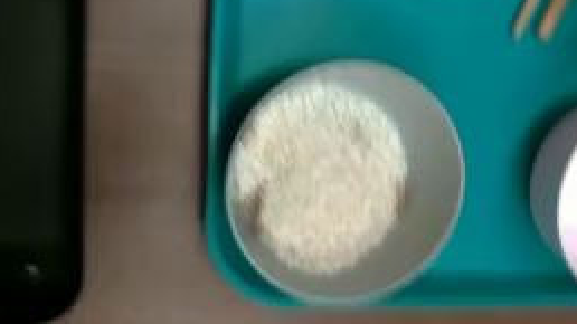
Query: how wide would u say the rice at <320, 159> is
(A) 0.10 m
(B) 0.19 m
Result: (A)
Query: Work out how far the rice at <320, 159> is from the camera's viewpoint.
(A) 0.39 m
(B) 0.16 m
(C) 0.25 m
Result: (A)
